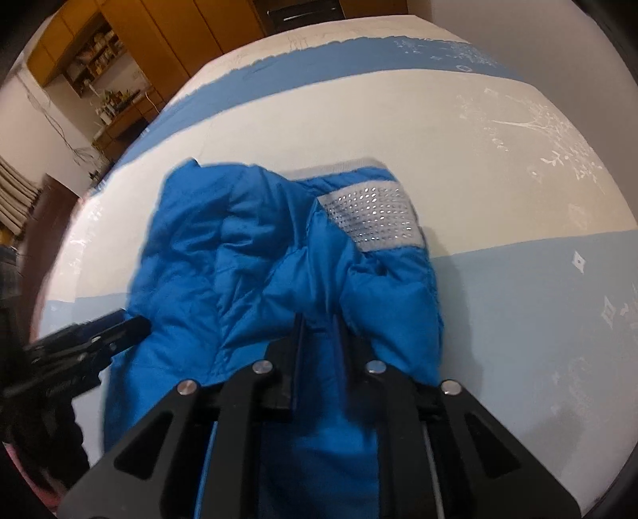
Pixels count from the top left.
Q1. Could you tell me how far apart the spot at pixel (301, 221) and the spot at pixel (276, 84) really are?
(A) 22 cm
(B) 36 cm
(C) 14 cm
(D) 8 cm
A1. (B)

Q2. Is it the case that the spot at pixel (276, 84) is closer to the camera than the spot at pixel (480, 220)?
(A) No
(B) Yes
A2. (A)

Q3. I want to know how far the spot at pixel (225, 442) is from the camera.
(A) 3 cm
(B) 8 cm
(C) 1 cm
(D) 5 cm
A3. (D)

